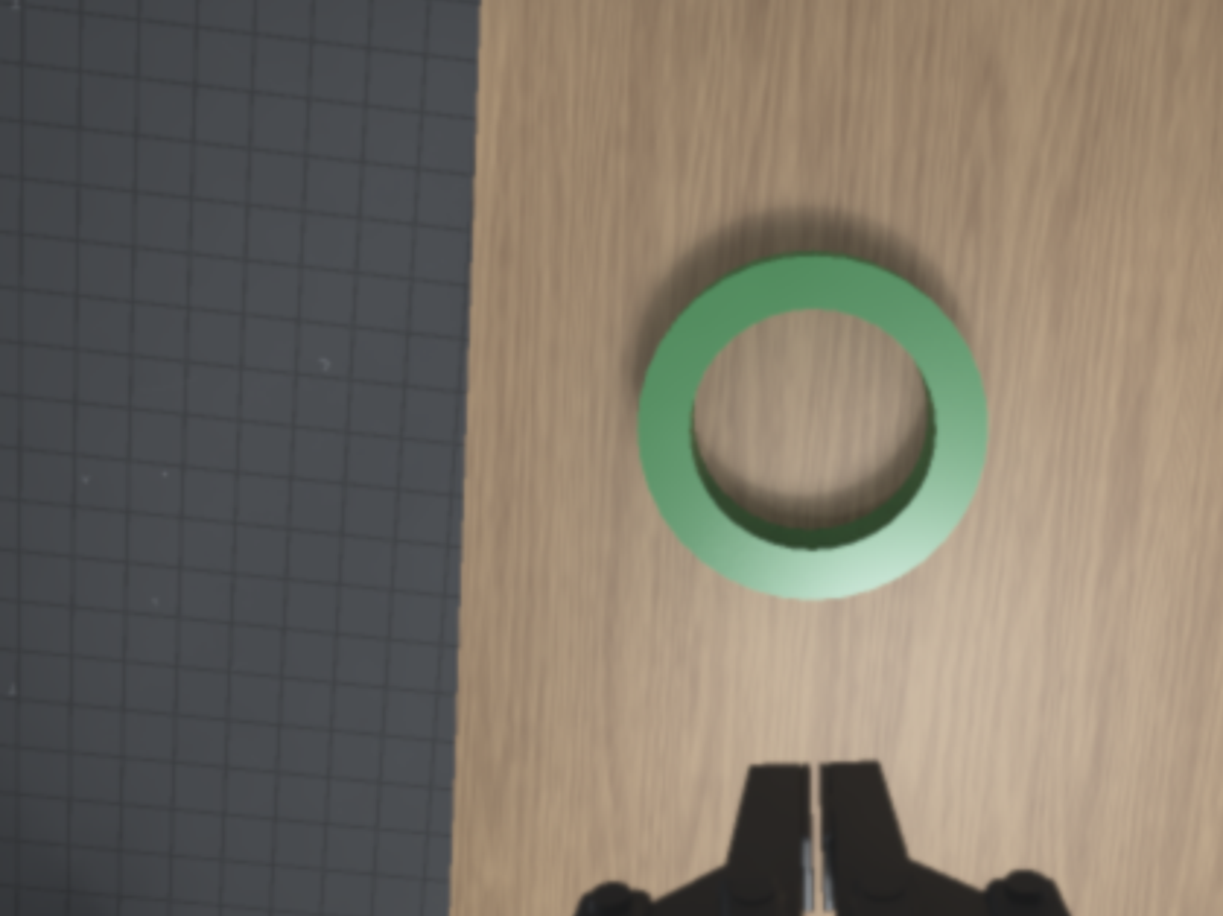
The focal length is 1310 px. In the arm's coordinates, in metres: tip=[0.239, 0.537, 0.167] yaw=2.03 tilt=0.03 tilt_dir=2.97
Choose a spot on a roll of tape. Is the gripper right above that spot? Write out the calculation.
Roll of tape: at (836, 546)
Going straight down, the gripper lands at: (788, 412)
Offset right in the image ~ 0.013 m
Offset up in the image ~ -0.039 m
Image right, in the arm's axes = (cos(yaw), sin(yaw)) = (cos(2.03), sin(2.03)) = (-0.443, 0.896)
Image up, in the arm's axes = (-sin(yaw), cos(yaw)) = (-0.896, -0.443)
Move = offset right * image right + offset up * image up = 0.013 * (-0.443, 0.896) + (-0.039) * (-0.896, -0.443) = (0.029, 0.029) m
New position = tip + move = (0.239, 0.537) + (0.029, 0.029) = (0.268, 0.566) m
Length of the move = sqrt(0.029**2 + 0.029**2) = 0.041 m
Lined up (within 0.02 m)? 0.041 >= 0.02, so no
